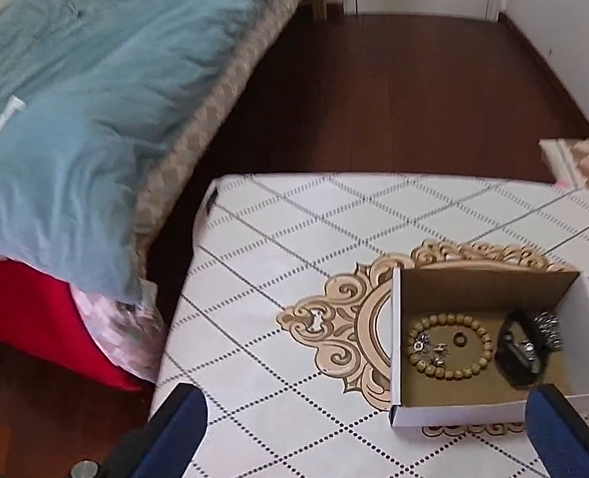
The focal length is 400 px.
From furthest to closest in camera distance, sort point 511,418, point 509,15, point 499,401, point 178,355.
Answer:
point 509,15, point 178,355, point 499,401, point 511,418

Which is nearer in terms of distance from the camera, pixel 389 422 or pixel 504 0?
pixel 389 422

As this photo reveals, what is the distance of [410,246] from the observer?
42.6 cm

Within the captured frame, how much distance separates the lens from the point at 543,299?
12.89 inches

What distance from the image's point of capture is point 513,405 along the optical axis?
0.783ft

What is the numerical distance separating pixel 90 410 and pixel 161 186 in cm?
61.6

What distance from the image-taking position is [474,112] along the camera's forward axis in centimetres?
133.5

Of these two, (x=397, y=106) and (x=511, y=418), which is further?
(x=397, y=106)

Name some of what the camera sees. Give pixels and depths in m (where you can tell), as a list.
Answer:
- silver chain bracelet [549, 327]
- wooden bead bracelet [484, 352]
- blue quilt [66, 101]: 0.455 m

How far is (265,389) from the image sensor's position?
348 millimetres

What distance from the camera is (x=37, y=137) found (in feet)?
1.370

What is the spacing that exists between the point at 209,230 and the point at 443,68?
1.529 metres

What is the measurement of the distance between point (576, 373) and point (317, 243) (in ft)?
0.995

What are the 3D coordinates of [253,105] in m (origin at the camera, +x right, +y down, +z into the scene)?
(-0.174, -0.524, 1.522)

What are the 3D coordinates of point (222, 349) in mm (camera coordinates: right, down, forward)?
(-73, 107, 381)

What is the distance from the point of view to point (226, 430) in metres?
0.327

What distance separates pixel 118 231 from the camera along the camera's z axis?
436 millimetres

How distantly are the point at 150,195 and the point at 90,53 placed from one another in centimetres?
46.7
